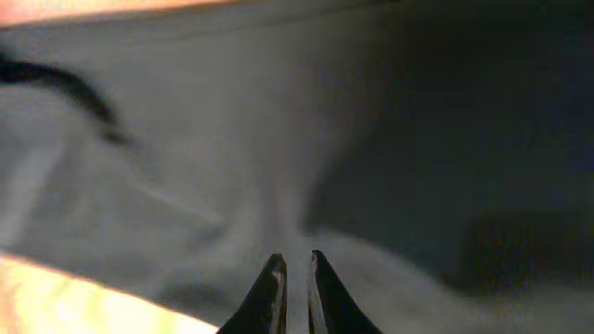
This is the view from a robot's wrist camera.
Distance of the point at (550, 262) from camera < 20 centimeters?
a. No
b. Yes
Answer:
b.
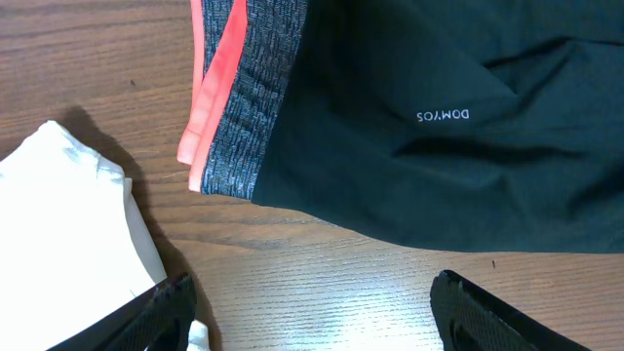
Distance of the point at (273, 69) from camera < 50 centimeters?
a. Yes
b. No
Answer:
a.
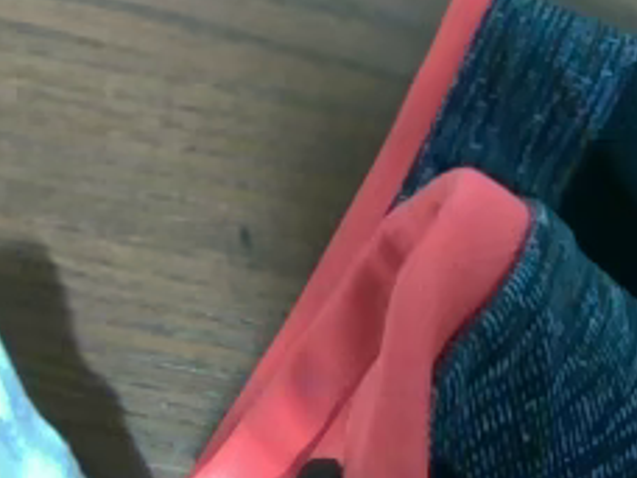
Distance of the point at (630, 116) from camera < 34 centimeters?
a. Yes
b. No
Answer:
a.
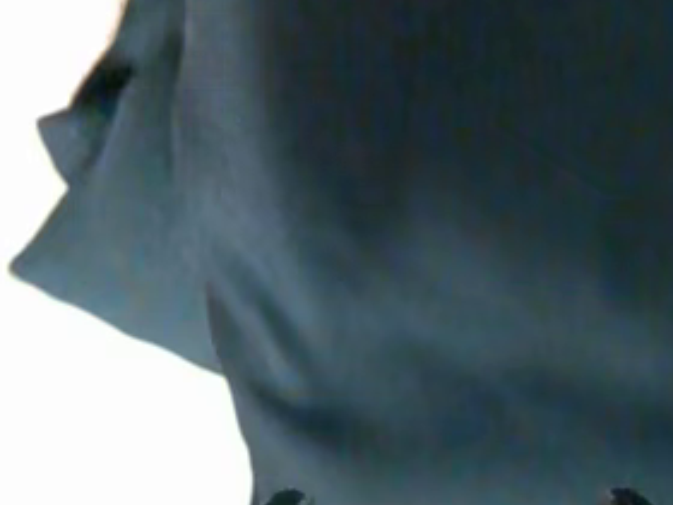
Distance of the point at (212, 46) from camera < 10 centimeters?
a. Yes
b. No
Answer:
b.
